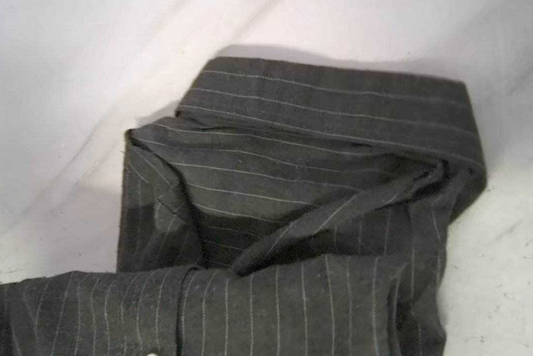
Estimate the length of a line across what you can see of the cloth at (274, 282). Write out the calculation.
Actual size: about 22.0 cm
Edges: (21, 282), (439, 282)
Size in the image = 439 - 21 = 418 px
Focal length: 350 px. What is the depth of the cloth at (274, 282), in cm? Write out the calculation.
Distance = focal length * actual size / size in the image = 350 * 22.0 / 418 = 18.4 cm
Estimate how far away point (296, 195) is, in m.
0.181
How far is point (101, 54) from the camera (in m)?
0.266
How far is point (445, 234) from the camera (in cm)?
16.3
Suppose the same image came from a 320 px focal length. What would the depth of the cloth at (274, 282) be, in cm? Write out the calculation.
Distance = focal length * actual size / size in the image = 320 * 22.0 / 418 = 16.8 cm
